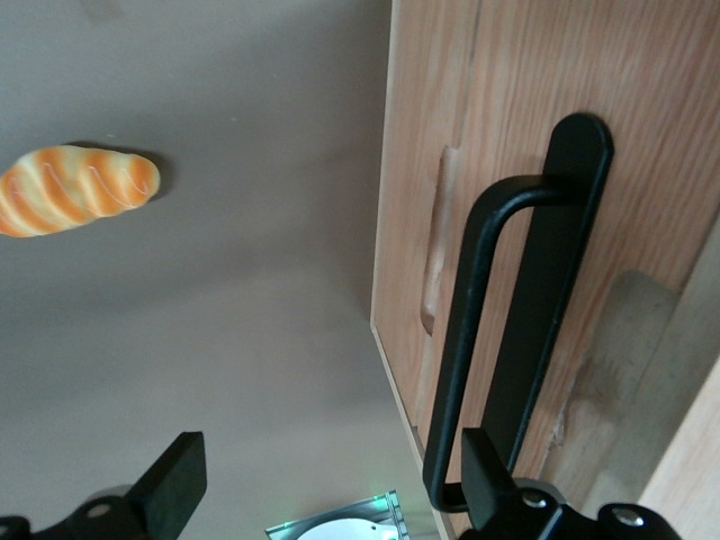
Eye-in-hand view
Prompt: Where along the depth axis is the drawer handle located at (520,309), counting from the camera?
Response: 17.8 cm

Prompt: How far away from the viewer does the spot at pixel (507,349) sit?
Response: 18.9 cm

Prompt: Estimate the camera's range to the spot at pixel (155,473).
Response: 11.8 cm

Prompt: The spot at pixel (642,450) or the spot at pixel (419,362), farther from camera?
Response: the spot at pixel (419,362)

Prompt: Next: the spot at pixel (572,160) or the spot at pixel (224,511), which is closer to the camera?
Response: the spot at pixel (572,160)

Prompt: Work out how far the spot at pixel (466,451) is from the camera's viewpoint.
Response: 13.7 cm

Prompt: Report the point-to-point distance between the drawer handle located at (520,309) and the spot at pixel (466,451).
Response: 6.7 cm

